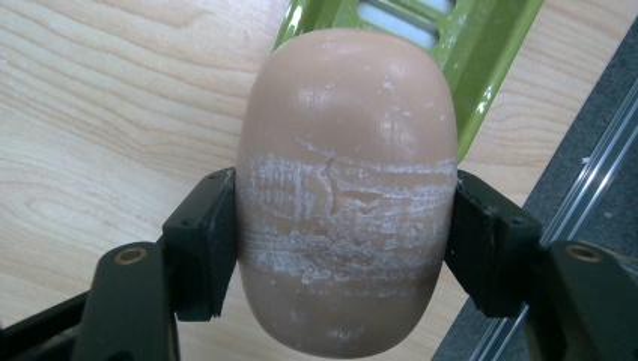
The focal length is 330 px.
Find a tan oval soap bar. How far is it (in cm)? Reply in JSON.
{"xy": [346, 161], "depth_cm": 7.0}
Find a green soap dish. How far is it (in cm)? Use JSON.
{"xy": [470, 32], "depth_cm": 15.7}
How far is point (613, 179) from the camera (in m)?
0.939
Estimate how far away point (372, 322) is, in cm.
7.9
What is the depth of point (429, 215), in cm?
7.7
